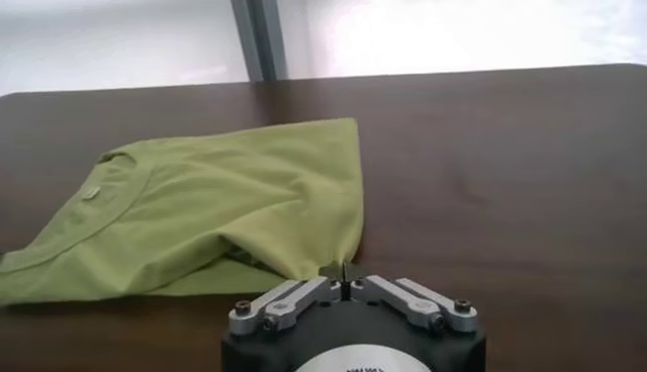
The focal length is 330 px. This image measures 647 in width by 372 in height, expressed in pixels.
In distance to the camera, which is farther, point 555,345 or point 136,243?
point 136,243

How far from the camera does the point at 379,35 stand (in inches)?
27.14

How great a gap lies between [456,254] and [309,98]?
34.9 centimetres

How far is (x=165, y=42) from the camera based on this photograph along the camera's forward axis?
76.9 centimetres

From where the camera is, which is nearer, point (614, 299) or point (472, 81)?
point (614, 299)

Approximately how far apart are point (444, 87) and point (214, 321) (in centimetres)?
42.6

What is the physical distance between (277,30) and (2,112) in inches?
22.76

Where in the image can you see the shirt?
(222, 217)

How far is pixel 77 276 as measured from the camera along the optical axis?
25.9 cm

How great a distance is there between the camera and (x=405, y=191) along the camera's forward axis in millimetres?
303

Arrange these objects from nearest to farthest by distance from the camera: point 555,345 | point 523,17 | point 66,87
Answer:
point 555,345, point 523,17, point 66,87

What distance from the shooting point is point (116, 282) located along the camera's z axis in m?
0.264

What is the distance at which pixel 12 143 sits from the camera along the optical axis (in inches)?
20.65

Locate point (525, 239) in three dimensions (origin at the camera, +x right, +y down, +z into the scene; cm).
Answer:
(14.6, 3.4, 24.3)

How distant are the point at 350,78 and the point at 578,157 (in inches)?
13.83

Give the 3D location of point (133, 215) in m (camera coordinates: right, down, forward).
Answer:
(-0.171, 0.021, 0.295)

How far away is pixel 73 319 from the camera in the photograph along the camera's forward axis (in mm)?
236

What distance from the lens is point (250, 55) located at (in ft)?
2.477
